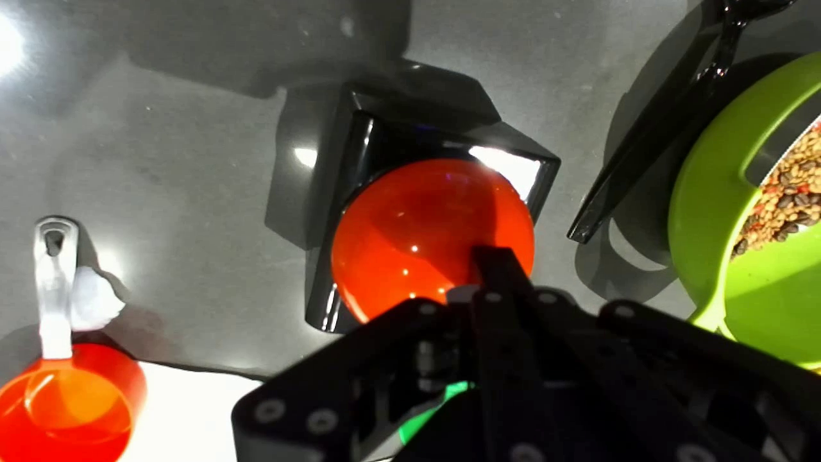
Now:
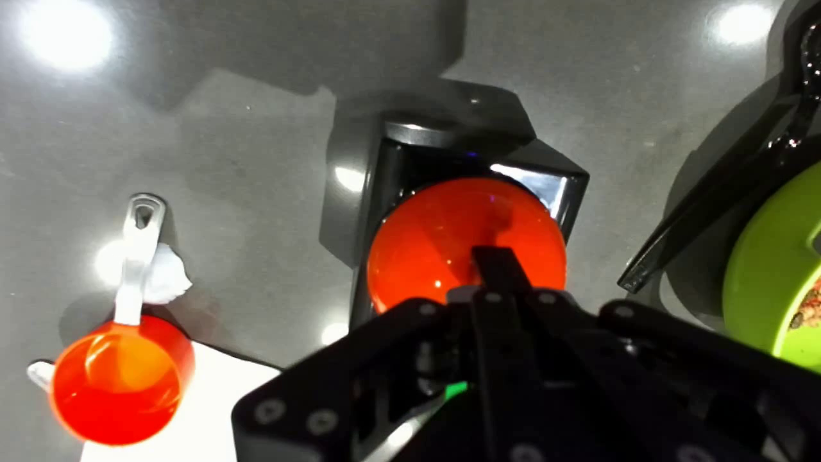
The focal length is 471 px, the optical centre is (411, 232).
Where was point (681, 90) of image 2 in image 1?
[605, 32]
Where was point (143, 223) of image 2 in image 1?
[57, 248]
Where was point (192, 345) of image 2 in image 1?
[140, 366]
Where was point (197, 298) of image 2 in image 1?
[135, 317]
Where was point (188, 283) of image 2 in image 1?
[121, 304]
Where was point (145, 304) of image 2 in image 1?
[76, 332]
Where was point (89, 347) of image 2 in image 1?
[26, 385]
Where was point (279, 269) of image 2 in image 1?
[217, 273]
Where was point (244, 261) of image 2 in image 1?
[178, 271]
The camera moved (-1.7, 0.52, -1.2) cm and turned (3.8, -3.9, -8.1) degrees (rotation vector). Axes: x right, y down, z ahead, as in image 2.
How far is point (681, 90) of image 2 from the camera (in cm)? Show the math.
In image 1: (605, 32)
Lens distortion: small
Without the rotation = (605, 32) rotated by (-3.8, 3.9, 8.1) degrees = (663, 93)
Shift in x = 663 - 681 = -18 px
Pixels from centre = 663 - 411 = 252 px
Depth = (focal length * move right - pixels from centre * move ahead) / shift = (471 * (-1.7) - 252 * (-1.2)) / (-18) = (-800.7 - (-302.4)) / (-18) = -498.3 / (-18) = 27.7 cm
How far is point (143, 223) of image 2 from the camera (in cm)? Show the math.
In image 1: (57, 248)
Lens distortion: small
Without the rotation = (57, 248) rotated by (-3.8, 3.9, 8.1) degrees = (103, 232)
Shift in x = 103 - 143 = -40 px
Pixels from centre = 103 - 411 = -308 px
Depth = (focal length * move right - pixels from centre * move ahead) / shift = (471 * (-1.7) - (-308) * (-1.2)) / (-40) = (-800.7 - 369.6) / (-40) = -1170.3 / (-40) = 29.3 cm
